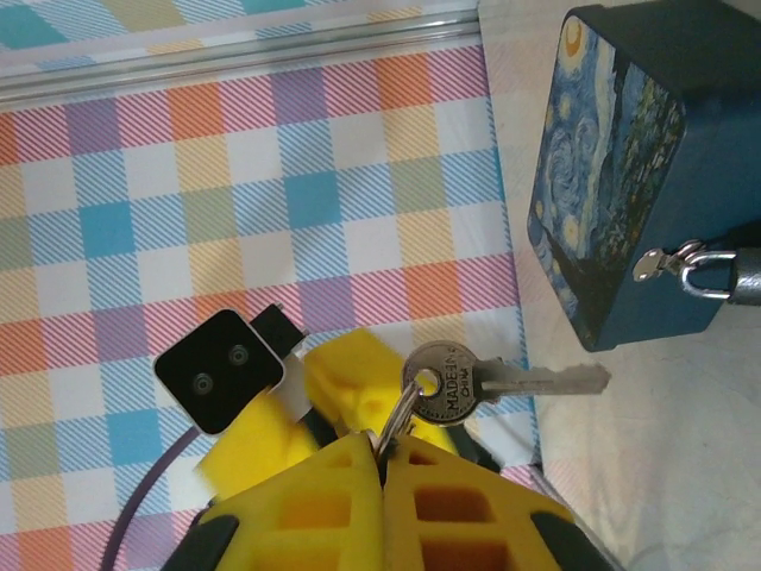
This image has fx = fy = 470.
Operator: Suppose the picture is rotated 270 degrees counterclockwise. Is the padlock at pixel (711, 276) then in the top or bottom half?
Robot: bottom
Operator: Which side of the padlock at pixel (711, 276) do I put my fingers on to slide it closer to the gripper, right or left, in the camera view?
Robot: right
